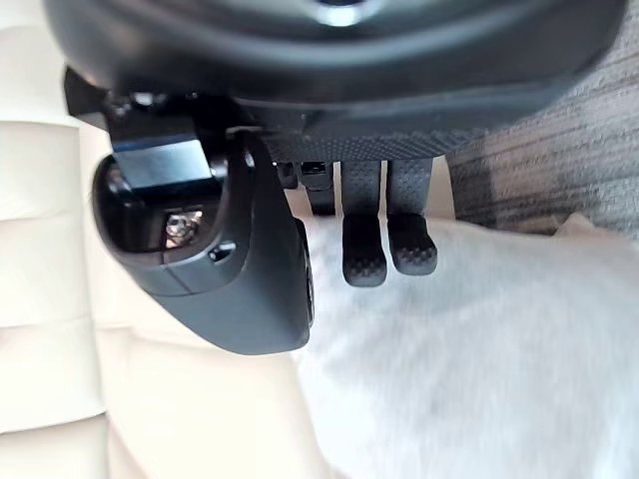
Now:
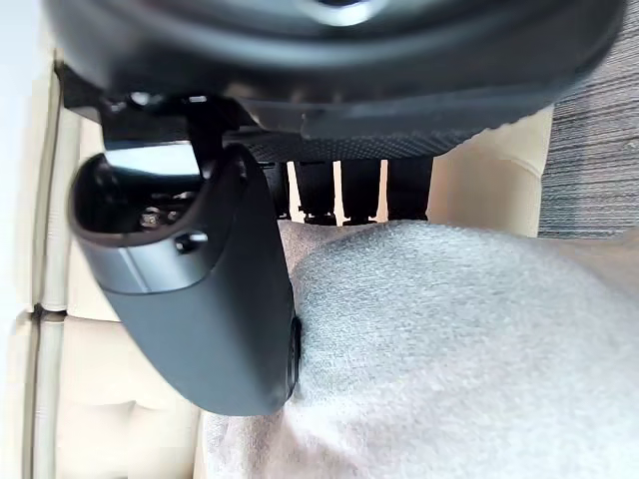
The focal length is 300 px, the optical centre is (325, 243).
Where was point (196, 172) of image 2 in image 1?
moved
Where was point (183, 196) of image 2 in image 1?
moved
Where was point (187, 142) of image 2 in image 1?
moved
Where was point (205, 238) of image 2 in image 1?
moved
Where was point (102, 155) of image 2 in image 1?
on the gripper
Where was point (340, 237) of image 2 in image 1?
moved
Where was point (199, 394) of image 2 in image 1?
moved
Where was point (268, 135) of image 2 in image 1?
on the gripper
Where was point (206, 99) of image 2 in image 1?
on the gripper
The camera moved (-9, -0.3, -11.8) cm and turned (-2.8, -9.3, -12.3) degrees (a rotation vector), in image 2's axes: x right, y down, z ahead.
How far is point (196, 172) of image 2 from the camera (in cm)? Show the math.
Match in image 1: it moved, so can't triangulate
Depth ≈ 5.5 cm
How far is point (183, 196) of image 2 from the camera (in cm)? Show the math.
Match in image 1: it moved, so can't triangulate
Depth ≈ 5.6 cm
